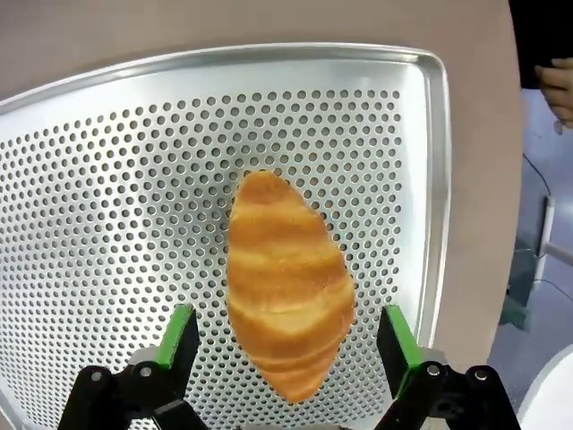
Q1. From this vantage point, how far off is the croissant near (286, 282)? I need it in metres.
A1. 0.147 metres or so.

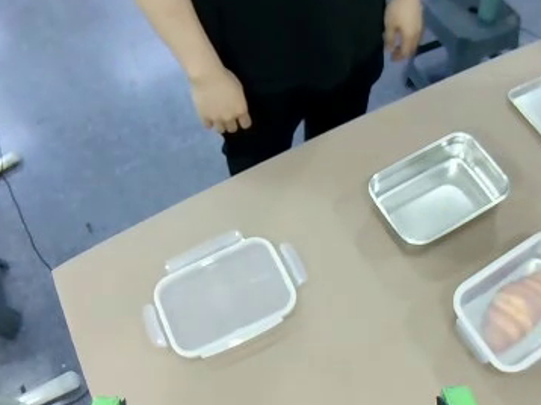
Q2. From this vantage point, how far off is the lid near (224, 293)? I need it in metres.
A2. 0.760 metres or so.

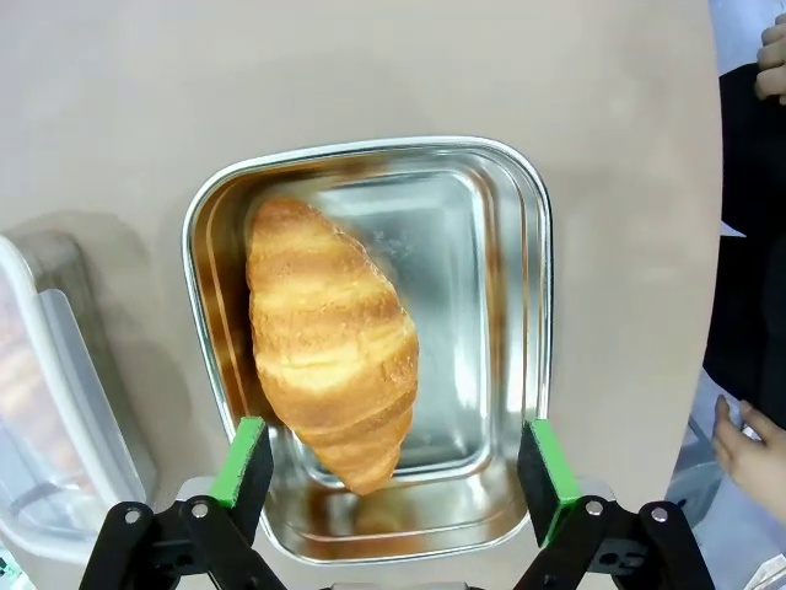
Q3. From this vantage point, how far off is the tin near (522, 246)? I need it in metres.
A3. 0.162 metres or so.

